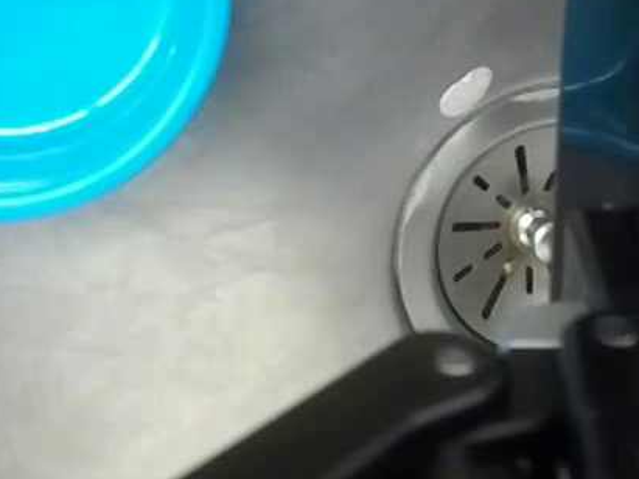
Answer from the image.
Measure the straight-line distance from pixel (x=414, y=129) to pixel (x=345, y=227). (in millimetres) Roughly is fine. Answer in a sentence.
The segment joining pixel (x=414, y=129) and pixel (x=345, y=227) has a length of 38 mm.
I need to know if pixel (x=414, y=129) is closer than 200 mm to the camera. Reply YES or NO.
NO
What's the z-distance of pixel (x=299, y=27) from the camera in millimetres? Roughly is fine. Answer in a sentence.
The depth of pixel (x=299, y=27) is 341 mm.
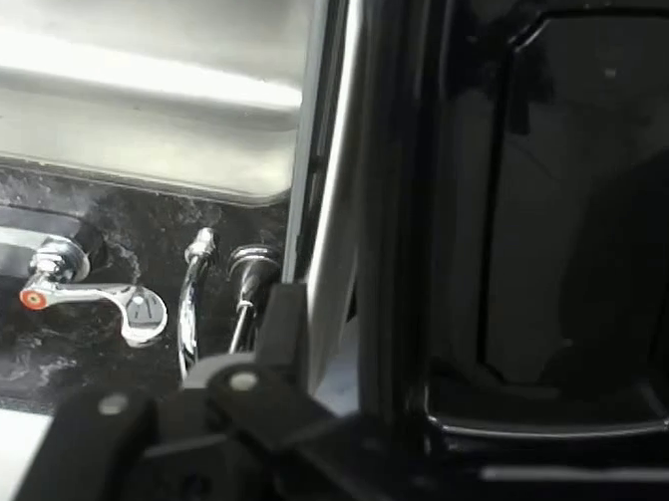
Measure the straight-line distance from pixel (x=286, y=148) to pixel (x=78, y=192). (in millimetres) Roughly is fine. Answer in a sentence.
The segment joining pixel (x=286, y=148) and pixel (x=78, y=192) has a length of 158 mm.
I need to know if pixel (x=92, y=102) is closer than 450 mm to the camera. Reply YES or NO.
NO
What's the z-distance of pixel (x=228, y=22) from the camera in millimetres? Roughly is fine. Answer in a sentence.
The depth of pixel (x=228, y=22) is 587 mm.
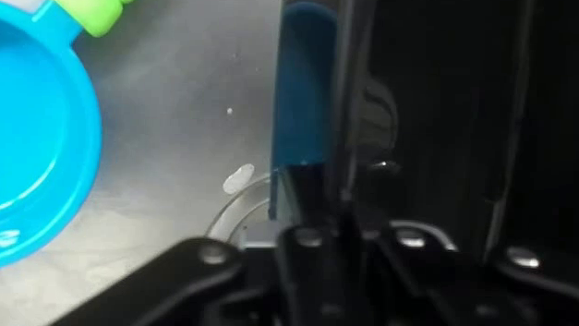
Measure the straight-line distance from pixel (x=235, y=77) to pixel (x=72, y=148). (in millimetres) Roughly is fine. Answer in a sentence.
The segment joining pixel (x=235, y=77) and pixel (x=72, y=148) has a length of 93 mm.
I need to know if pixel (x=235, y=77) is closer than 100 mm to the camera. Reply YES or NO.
NO
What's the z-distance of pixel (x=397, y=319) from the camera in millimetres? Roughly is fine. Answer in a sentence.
The depth of pixel (x=397, y=319) is 124 mm.
